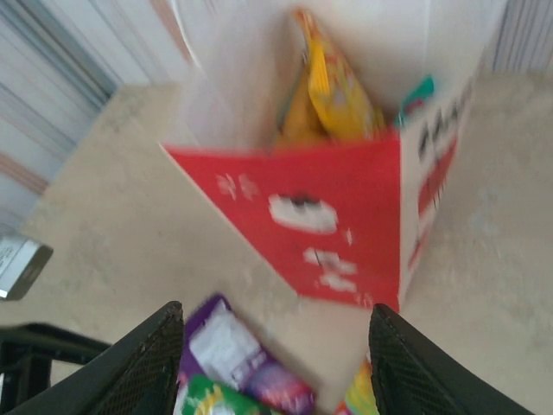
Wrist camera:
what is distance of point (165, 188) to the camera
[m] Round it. 0.54 m
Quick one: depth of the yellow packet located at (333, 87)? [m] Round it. 0.23 m
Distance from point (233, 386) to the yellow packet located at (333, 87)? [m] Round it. 0.28 m
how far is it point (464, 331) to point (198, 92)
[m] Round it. 0.30 m
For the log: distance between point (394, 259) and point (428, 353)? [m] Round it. 0.16 m
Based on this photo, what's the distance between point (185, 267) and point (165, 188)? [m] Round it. 0.15 m
